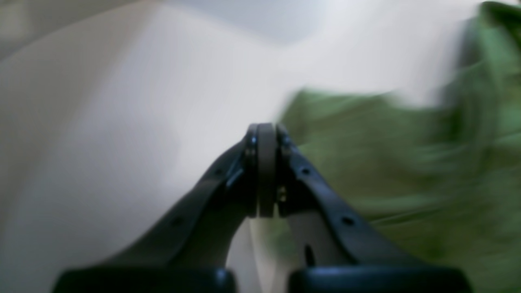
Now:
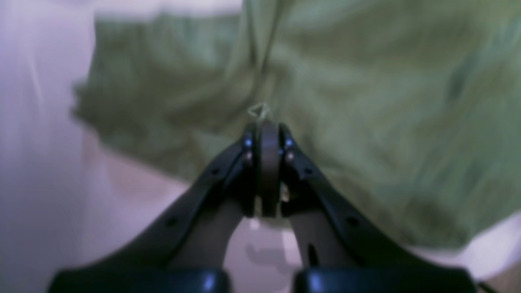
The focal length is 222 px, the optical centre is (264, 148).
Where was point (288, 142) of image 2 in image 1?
on the gripper
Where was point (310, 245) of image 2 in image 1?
on the gripper
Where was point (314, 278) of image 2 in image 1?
on the gripper
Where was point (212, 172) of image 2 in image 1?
on the gripper
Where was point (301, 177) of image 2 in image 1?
on the gripper
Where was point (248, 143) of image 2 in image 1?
on the gripper
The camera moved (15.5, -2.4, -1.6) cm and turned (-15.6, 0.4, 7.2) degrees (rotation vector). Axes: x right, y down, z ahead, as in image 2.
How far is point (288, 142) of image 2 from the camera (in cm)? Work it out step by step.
Same point in image 1: it moves with the camera, so can't triangulate
Depth by eye ≈ 10.1 cm
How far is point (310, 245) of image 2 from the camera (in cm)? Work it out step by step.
Same point in image 1: it moves with the camera, so can't triangulate
Depth by eye ≈ 7.9 cm
